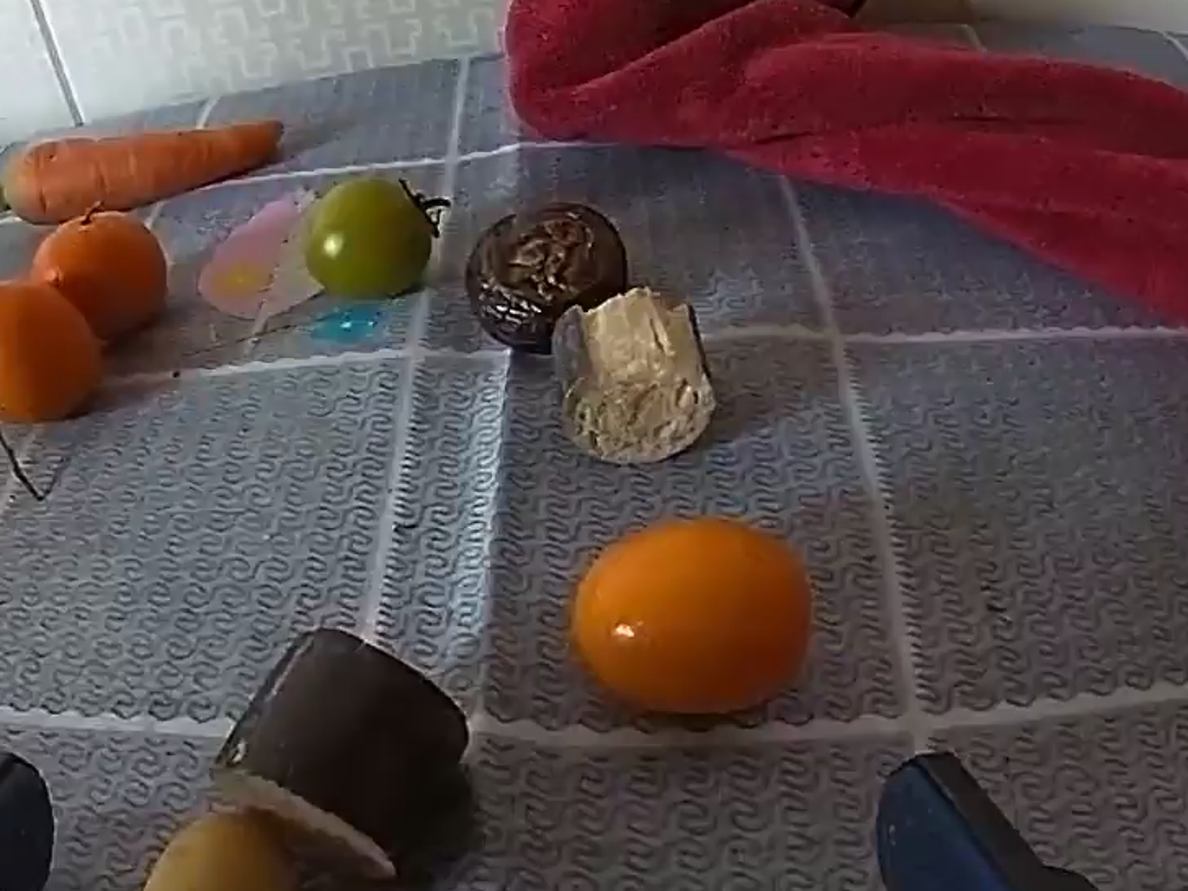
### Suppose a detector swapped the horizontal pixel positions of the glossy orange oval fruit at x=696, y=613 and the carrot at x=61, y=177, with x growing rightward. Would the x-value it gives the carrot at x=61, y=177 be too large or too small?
too large

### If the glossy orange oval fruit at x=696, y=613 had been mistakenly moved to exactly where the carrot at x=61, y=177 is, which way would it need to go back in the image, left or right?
right

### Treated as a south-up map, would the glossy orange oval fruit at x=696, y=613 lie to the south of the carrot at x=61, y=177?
no

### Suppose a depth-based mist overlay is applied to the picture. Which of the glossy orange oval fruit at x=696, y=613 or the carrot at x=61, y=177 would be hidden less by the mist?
the glossy orange oval fruit

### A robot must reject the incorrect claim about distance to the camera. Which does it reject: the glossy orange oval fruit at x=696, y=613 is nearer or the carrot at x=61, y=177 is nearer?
the carrot is nearer

